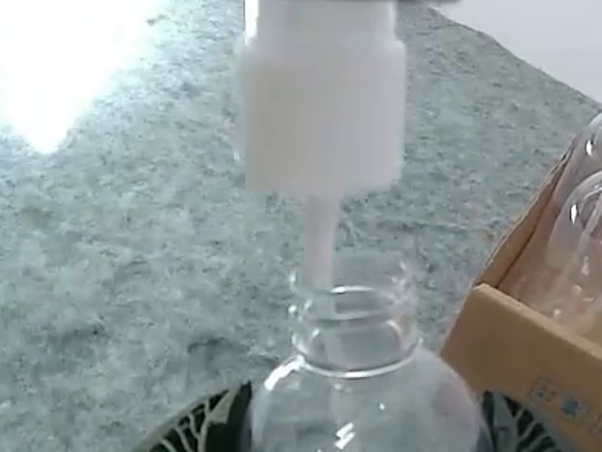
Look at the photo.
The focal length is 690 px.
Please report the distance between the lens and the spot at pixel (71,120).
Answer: 0.364 m
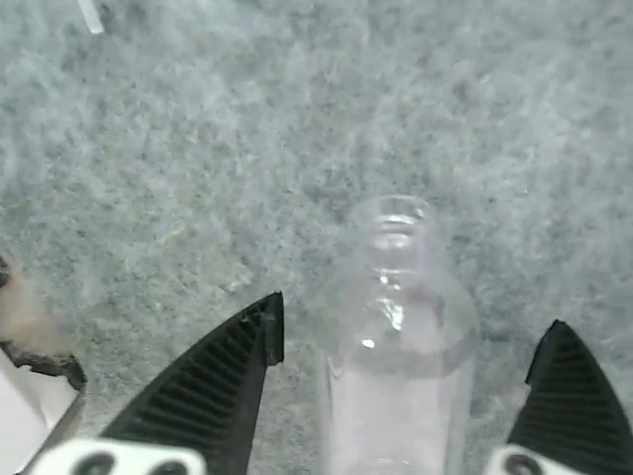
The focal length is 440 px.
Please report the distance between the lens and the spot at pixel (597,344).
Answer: 0.151 m
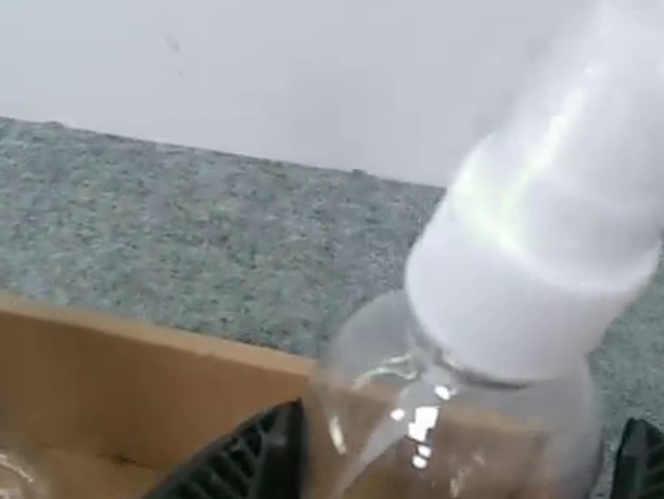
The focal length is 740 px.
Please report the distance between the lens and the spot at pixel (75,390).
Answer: 0.198 m
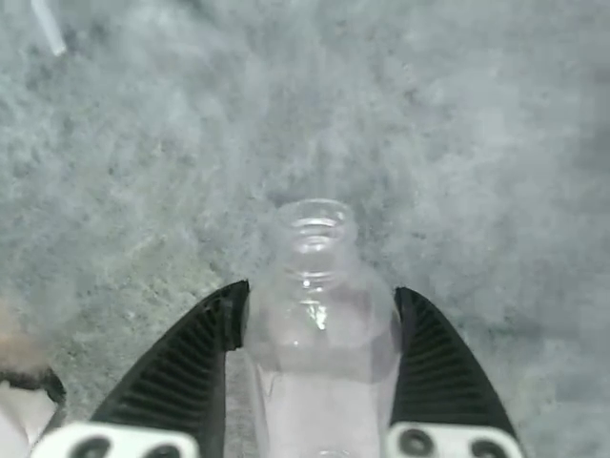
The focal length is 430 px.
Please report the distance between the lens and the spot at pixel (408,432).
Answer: 0.079 m
